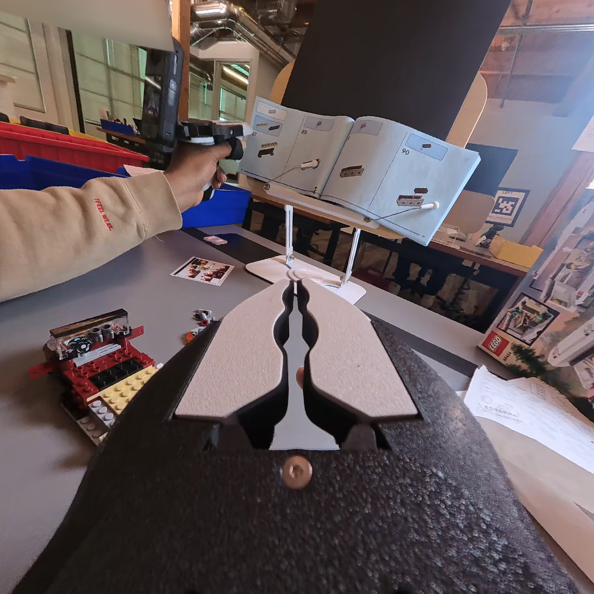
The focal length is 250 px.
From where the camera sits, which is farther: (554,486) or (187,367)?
(554,486)

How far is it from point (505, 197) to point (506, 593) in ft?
9.678

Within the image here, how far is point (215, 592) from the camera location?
0.036 metres

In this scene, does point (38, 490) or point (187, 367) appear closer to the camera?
point (187, 367)

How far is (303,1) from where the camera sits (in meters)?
3.431

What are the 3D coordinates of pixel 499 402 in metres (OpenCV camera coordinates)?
(0.203, 0.106, 0.249)

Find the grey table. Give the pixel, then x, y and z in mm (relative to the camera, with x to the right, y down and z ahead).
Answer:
(128, 295), at (-227, -1, 337)

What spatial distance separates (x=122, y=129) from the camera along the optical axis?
307.7 cm

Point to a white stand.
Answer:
[308, 273]

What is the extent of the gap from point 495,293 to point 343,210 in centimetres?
172.4

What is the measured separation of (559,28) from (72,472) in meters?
4.892

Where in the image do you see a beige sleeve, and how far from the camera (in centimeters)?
(80, 231), 28.3 centimeters

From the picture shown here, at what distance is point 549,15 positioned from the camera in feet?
9.317

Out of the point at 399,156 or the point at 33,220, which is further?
the point at 399,156

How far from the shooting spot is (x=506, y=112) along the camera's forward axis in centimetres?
379.6

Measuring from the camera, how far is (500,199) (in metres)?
2.207

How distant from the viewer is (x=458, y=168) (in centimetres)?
33.2

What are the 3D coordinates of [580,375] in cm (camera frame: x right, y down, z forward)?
(35.9, 10.0, 31.6)

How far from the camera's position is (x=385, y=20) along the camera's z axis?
1.205ft

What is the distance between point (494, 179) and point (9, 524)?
1.747 metres
